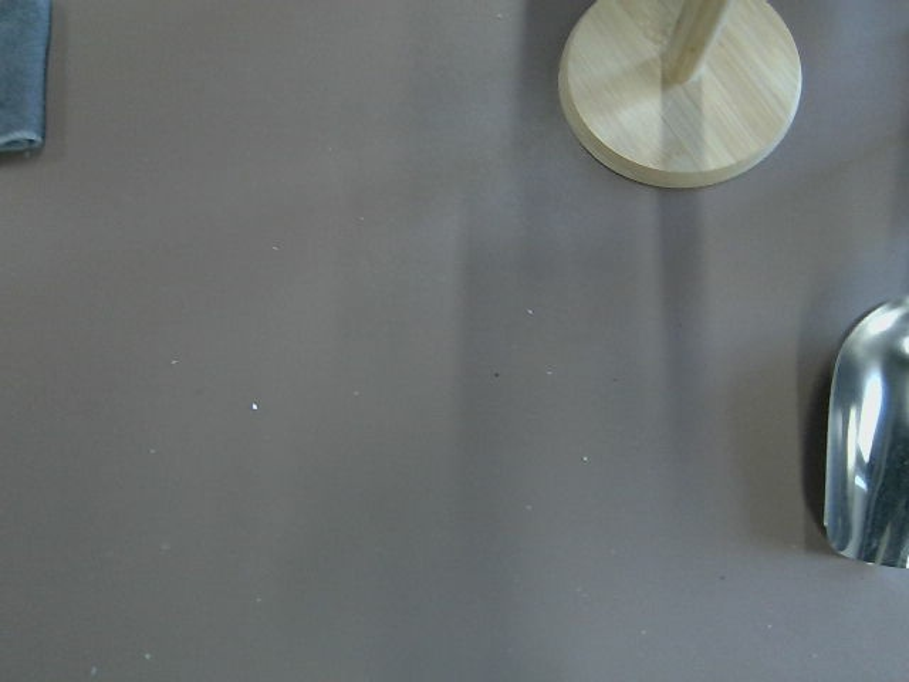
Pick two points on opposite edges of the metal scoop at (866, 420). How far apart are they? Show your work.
Real size ≈ 13.0 cm
Edges: (866, 316), (866, 561)
Size in the image = 561 - 316 = 245 px
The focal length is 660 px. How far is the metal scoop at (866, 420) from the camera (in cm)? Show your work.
Distance from the camera = focal length * real size / size in the image = 660 * 13.0 / 245 = 35.0 cm
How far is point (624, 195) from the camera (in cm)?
41.1
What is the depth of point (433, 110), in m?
0.434
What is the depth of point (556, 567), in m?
0.368
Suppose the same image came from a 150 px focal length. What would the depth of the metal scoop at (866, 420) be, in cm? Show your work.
Distance from the camera = focal length * real size / size in the image = 150 * 13.0 / 245 = 8.0 cm
